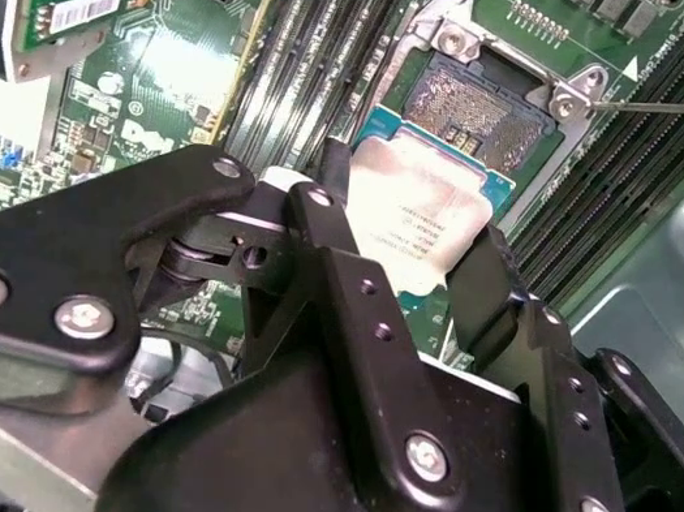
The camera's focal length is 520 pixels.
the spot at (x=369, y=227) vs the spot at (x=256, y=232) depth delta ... 44 millimetres
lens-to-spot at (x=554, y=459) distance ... 73 millimetres
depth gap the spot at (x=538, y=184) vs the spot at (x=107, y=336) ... 133 millimetres
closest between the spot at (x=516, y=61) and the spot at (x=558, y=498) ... the spot at (x=558, y=498)
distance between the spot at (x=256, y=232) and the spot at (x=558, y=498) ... 69 millimetres
